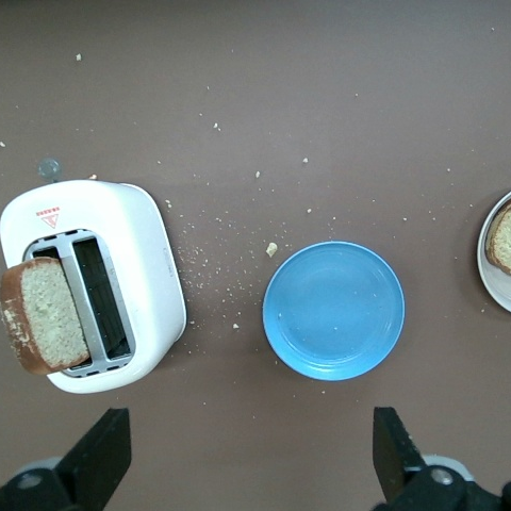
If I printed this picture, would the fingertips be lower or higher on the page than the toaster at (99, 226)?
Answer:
lower
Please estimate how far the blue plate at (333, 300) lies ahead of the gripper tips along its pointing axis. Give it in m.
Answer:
about 0.42 m
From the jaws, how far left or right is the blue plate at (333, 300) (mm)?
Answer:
right: 87 mm
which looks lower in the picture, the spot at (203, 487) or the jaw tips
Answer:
the spot at (203, 487)
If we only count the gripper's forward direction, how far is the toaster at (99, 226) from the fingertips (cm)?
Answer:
about 25 cm
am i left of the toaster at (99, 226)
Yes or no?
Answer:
no
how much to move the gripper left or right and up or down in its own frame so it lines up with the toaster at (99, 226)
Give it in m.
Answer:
left: 0.17 m, then up: 0.07 m
